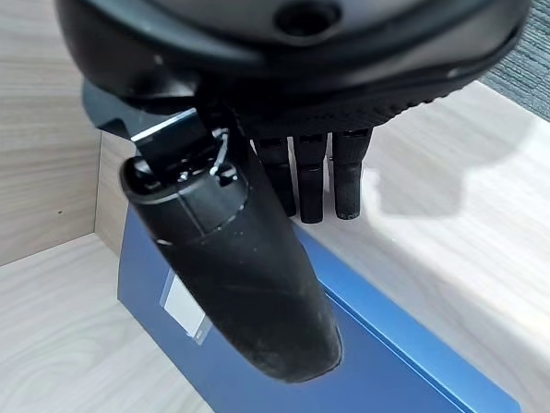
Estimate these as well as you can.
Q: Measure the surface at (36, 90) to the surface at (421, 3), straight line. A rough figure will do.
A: 30 centimeters.
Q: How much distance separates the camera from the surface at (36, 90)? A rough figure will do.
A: 23 centimeters.
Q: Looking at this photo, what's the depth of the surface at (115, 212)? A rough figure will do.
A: 35 centimeters.
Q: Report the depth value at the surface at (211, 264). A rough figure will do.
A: 7 centimeters.
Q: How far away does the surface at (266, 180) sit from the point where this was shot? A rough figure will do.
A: 8 centimeters.
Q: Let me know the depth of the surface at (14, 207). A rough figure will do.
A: 29 centimeters.
